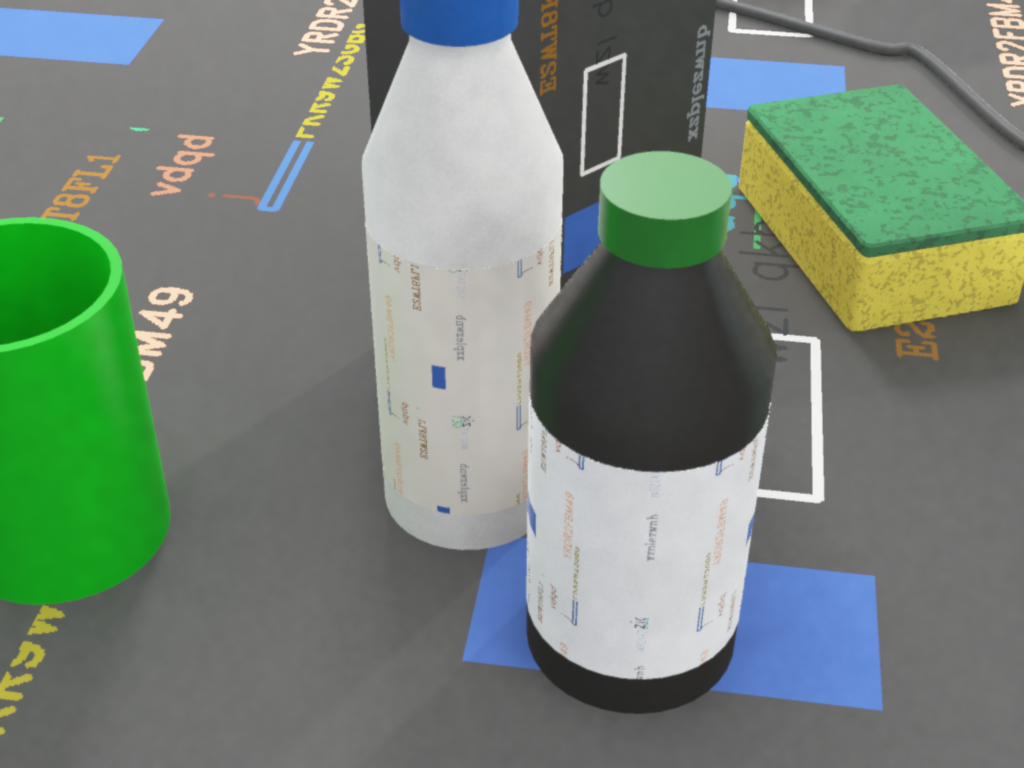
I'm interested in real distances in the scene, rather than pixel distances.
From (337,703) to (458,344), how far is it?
10.6cm

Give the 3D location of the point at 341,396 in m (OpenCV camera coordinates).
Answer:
(-0.060, 0.004, 0.513)

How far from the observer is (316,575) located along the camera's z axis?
44.5cm

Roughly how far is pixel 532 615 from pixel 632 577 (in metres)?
0.049

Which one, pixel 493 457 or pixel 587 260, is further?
pixel 493 457

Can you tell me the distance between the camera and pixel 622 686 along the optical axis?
0.398 metres

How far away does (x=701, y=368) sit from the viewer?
1.109 feet

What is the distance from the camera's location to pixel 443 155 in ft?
1.224

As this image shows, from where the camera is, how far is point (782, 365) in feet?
1.729

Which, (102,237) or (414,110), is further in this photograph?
(102,237)

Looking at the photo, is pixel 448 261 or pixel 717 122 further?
pixel 717 122

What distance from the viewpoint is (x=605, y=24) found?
0.447 m

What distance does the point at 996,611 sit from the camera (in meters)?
0.435

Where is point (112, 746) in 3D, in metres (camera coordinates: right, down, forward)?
(-0.108, 0.098, 0.395)

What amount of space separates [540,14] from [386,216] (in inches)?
3.35

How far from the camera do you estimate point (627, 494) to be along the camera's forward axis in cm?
35.3

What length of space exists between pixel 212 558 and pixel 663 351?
7.17 inches

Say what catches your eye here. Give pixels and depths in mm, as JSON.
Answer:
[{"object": "bottle", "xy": [459, 271], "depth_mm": 388}]
